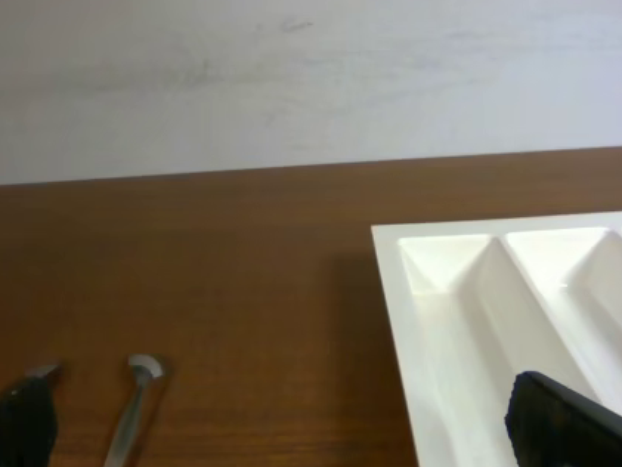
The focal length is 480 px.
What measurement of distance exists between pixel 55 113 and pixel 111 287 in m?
0.295

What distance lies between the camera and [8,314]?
0.393 m

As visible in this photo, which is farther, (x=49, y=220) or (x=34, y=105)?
(x=34, y=105)

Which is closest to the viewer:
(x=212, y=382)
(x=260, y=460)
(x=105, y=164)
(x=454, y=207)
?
(x=260, y=460)

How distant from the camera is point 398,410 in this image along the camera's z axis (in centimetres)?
29.4

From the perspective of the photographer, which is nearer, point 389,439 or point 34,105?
point 389,439

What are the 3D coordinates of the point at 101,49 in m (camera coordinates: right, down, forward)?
(-0.246, -0.215, 0.545)

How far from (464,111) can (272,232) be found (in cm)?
28.5

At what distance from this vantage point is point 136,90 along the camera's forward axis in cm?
56.9

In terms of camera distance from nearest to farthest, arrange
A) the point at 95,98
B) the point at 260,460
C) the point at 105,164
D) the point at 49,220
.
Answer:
the point at 260,460 < the point at 49,220 < the point at 95,98 < the point at 105,164

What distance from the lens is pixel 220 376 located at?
32.4cm

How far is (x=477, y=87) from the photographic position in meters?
0.570

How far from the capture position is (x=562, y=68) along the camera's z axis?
0.558 m

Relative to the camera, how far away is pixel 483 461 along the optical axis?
265 mm

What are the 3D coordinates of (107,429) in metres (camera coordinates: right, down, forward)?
(-0.127, 0.122, 0.291)

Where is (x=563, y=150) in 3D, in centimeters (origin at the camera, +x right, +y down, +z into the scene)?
(31.1, -10.3, 60.5)

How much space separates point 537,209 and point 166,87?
1.422 feet

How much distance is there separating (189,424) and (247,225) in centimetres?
24.0

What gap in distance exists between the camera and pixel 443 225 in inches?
14.86

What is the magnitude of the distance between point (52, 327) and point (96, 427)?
12.2cm

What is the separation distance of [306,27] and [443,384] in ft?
1.340

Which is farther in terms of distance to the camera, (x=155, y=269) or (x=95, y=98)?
(x=95, y=98)

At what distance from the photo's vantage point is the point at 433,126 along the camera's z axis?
1.946 feet
